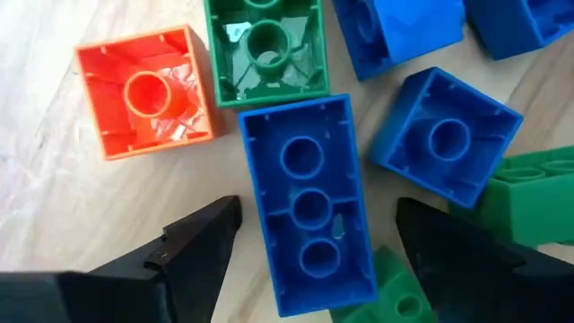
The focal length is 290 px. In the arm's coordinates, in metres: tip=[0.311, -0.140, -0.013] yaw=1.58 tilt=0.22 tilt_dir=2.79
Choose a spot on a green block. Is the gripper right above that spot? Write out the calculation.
Green block: at (265, 49)
Spot straight below the gripper: (316, 214)
Offset right in the picture ≈ -0.018 m
Offset up in the picture ≈ 0.057 m
Picture right, in the arm's axes = (cos(yaw), sin(yaw)) = (cos(1.58), sin(1.58)) = (-0.009, 1.000)
Picture up, in the arm's axes = (-sin(yaw), cos(yaw)) = (-1.000, -0.009)
Move = offset right × picture right + offset up × picture up = -0.018 × (-0.009, 1.000) + 0.057 × (-1.000, -0.009) = (-0.057, -0.019) m
New position = tip + move = (0.311, -0.140) + (-0.057, -0.019) = (0.254, -0.159) m
Distance to move = √((-0.057)² + (-0.019)²) = 0.060 m
Lined up (within 0.02 m)? 0.060 ≥ 0.02, so no
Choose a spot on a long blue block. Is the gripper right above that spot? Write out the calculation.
Long blue block: at (308, 206)
Spot straight below the gripper: (316, 214)
Offset right in the picture ≈ -0.007 m
Offset up in the picture ≈ 0.010 m
Picture right, in the arm's axes = (cos(yaw), sin(yaw)) = (cos(1.58), sin(1.58)) = (-0.009, 1.000)
Picture up, in the arm's axes = (-sin(yaw), cos(yaw)) = (-1.000, -0.009)
Move = offset right × picture right + offset up × picture up = -0.007 × (-0.009, 1.000) + 0.010 × (-1.000, -0.009) = (-0.010, -0.007) m
New position = tip + move = (0.311, -0.140) + (-0.010, -0.007) = (0.301, -0.147) m
Distance to move = √((-0.010)² + (-0.007)²) = 0.012 m
Lined up (within 0.02 m)? 0.012 < 0.02, so yes
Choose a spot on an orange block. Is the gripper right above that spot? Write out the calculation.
Orange block: at (143, 90)
Spot straight below the gripper: (316, 214)
Offset right in the picture ≈ -0.055 m
Offset up in the picture ≈ 0.044 m
Picture right, in the arm's axes = (cos(yaw), sin(yaw)) = (cos(1.58), sin(1.58)) = (-0.009, 1.000)
Picture up, in the arm's axes = (-sin(yaw), cos(yaw)) = (-1.000, -0.009)
Move = offset right × picture right + offset up × picture up = -0.055 × (-0.009, 1.000) + 0.044 × (-1.000, -0.009) = (-0.044, -0.055) m
New position = tip + move = (0.311, -0.140) + (-0.044, -0.055) = (0.267, -0.195) m
Distance to move = √((-0.044)² + (-0.055)²) = 0.070 m
Lined up (within 0.02 m)? 0.070 ≥ 0.02, so no
